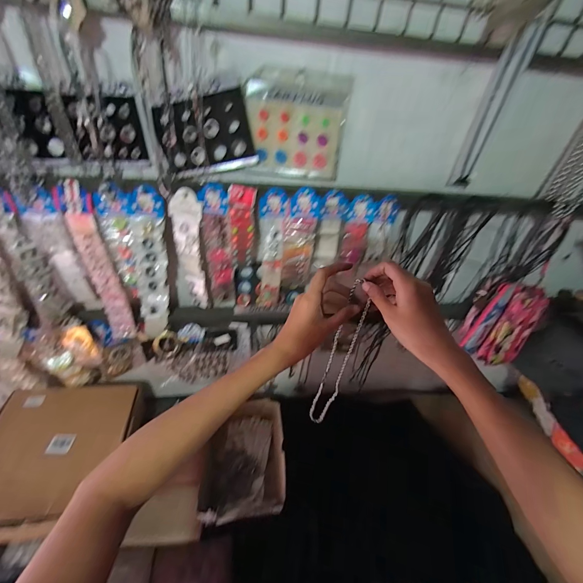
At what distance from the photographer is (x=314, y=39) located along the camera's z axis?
0.382 m

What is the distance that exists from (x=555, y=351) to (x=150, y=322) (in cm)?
89.9

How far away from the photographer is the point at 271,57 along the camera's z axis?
1.270ft

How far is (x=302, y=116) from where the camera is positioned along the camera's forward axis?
17.03 inches

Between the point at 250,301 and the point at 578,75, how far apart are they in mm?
632

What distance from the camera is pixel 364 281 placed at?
1.146 feet

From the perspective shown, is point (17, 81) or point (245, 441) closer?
point (17, 81)

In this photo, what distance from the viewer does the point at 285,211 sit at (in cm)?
46.9

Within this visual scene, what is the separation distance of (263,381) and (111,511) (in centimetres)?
16.8

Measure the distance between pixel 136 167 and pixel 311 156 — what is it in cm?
27.2

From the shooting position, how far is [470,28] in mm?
391

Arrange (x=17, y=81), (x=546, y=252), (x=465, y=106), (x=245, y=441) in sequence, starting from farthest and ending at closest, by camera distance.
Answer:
(x=245, y=441) > (x=546, y=252) > (x=465, y=106) > (x=17, y=81)

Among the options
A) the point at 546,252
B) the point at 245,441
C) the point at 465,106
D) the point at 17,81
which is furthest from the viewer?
the point at 245,441

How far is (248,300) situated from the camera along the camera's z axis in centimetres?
61.5

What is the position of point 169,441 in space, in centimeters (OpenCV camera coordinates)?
(-11.4, 14.1, 27.4)

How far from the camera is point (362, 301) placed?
37.7cm

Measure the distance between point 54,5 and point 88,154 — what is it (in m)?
0.160

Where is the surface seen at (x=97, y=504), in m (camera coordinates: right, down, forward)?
(-0.156, 0.171, 0.234)

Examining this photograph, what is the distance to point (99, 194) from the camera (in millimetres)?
423

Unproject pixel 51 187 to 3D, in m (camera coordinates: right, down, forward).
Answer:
(-0.340, -0.147, 0.413)

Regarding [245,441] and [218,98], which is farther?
[245,441]

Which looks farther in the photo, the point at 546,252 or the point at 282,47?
the point at 546,252

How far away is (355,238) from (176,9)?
0.380 metres
